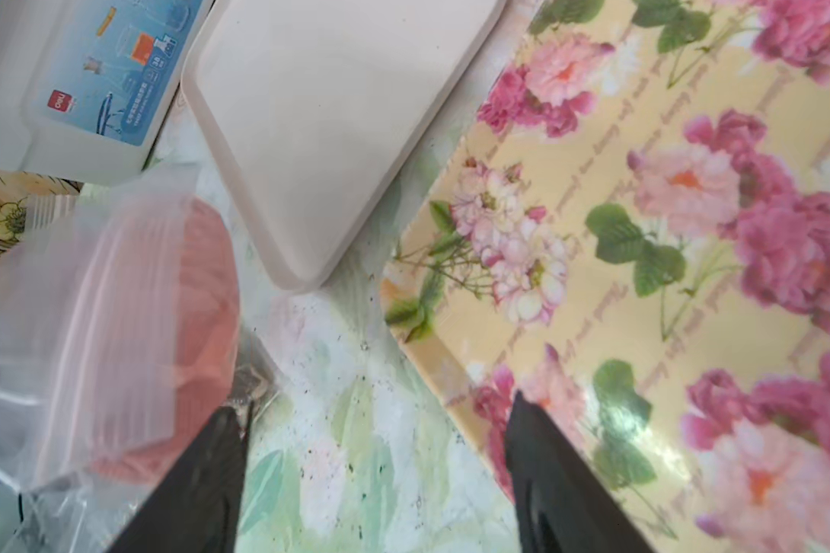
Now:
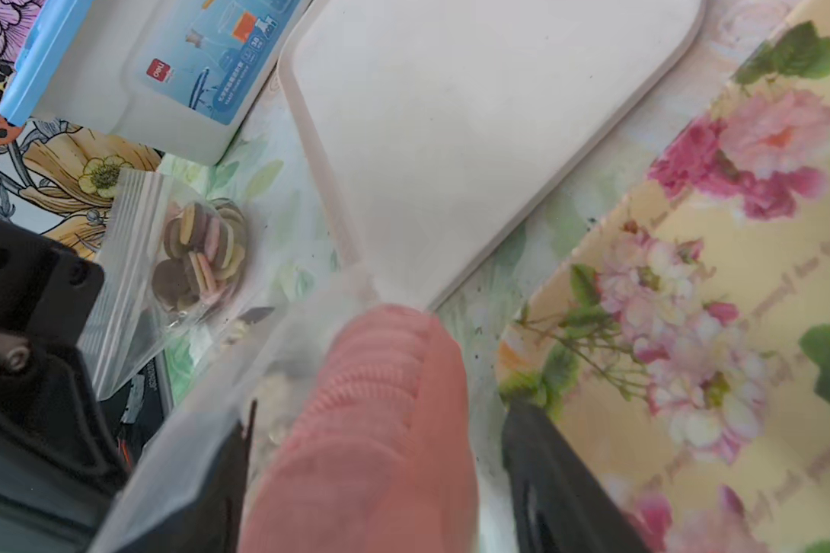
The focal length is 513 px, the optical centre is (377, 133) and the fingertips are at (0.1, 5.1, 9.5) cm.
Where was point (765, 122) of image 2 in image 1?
[556, 62]
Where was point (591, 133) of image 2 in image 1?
[437, 93]
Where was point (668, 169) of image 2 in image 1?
[491, 111]
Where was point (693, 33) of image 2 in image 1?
out of view
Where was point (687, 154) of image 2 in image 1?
[503, 96]
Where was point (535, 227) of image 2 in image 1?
[406, 180]
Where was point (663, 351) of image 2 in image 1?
[501, 255]
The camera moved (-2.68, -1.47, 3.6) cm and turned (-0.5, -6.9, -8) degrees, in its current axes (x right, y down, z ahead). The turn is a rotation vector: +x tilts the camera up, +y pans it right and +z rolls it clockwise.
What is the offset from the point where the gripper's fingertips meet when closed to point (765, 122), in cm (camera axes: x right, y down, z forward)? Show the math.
Match in image 1: (556, 62)
Lens distortion: small
Without the rotation = (556, 62) rotated by (0.5, 6.9, 8) degrees = (638, 85)
Parallax in x = 638 - 765 = -127 px
Pixels from centre = 638 - 377 = 261 px
Depth = (focal length * move right - pixels from centre * move ahead) / parallax = (513 * (-2.68) - 261 * 3.6) / (-127) = (-1374.84 - 939.6) / (-127) = -2314.44 / (-127) = 18.2 cm
Right of the camera = (x - centre x) * depth / focal length = (765 - 377) * 18.2 / 513 = 13.8 cm
Down from the camera = (y - centre y) * depth / focal length = (122 - 133) * 18.2 / 513 = -0.4 cm
From the fingertips = (right, down, depth) - fingertips = (13.8, -0.4, 18.2) - (0.1, 5.1, 9.5) = (13.7, -5.5, 8.7) cm
Would the fingertips close on that exact spot? no
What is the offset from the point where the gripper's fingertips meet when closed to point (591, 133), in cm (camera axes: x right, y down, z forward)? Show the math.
Match in image 1: (437, 93)
Lens distortion: small
Without the rotation = (437, 93) rotated by (0.5, 6.9, 8) degrees = (506, 101)
Parallax in x = 506 - 591 = -85 px
Pixels from centre = 506 - 377 = 129 px
Depth = (focal length * move right - pixels from centre * move ahead) / parallax = (513 * (-2.68) - 129 * 3.6) / (-85) = (-1374.84 - 464.4) / (-85) = -1839.24 / (-85) = 21.6 cm
Right of the camera = (x - centre x) * depth / focal length = (591 - 377) * 21.6 / 513 = 9.0 cm
Down from the camera = (y - centre y) * depth / focal length = (133 - 133) * 21.6 / 513 = 0.0 cm
From the fingertips = (right, down, depth) - fingertips = (9.0, 0.0, 21.6) - (0.1, 5.1, 9.5) = (8.9, -5.1, 12.1) cm
Would the fingertips close on that exact spot? no
